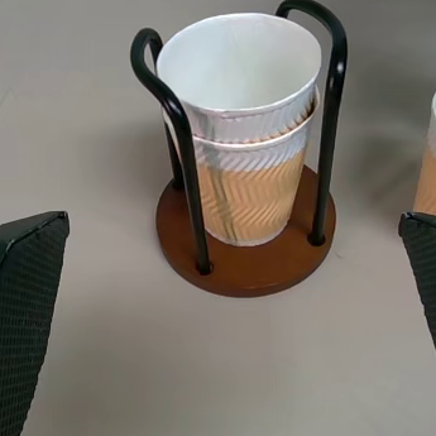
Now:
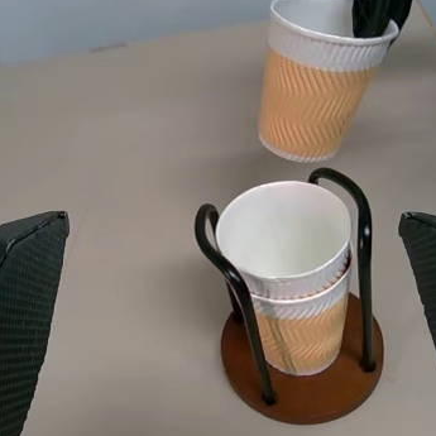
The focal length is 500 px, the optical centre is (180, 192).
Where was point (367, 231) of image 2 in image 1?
[340, 68]
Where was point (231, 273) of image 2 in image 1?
[172, 104]
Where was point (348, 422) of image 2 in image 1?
[288, 297]
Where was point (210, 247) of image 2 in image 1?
[149, 72]
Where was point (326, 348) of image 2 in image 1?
[273, 215]
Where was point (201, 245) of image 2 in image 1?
[138, 72]
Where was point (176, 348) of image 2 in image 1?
[106, 214]
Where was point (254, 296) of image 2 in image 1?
[197, 139]
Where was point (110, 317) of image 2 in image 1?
[35, 180]
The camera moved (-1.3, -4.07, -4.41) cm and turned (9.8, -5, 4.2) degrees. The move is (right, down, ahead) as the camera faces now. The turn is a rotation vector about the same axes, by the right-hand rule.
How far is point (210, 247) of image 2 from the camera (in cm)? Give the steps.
Match in image 1: (149, 72)
Lens distortion: small
With the camera's turn undone = (149, 72) rotated by (-9.8, 5, -4.2) degrees = (188, 161)
Disparity in y = 161 - 247 = -86 px
Pixels from centre = 161 - 192 = -31 px
Depth = (focal length * move down - pixels from centre * move ahead) / disparity = (500 * (-4.07) - (-31) * (-4.41)) / (-86) = (-2035 - 136.71) / (-86) = -2171.71 / (-86) = 25.3 cm
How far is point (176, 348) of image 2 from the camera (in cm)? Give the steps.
Match in image 1: (106, 214)
Lens distortion: small
With the camera's turn undone = (106, 214) rotated by (-9.8, 5, -4.2) degrees = (154, 304)
Disparity in y = 304 - 348 = -44 px
Pixels from centre = 304 - 192 = 112 px
Depth = (focal length * move down - pixels from centre * move ahead) / disparity = (500 * (-4.07) - 112 * (-4.41)) / (-44) = (-2035 - (-493.92)) / (-44) = -1541.08 / (-44) = 35.0 cm
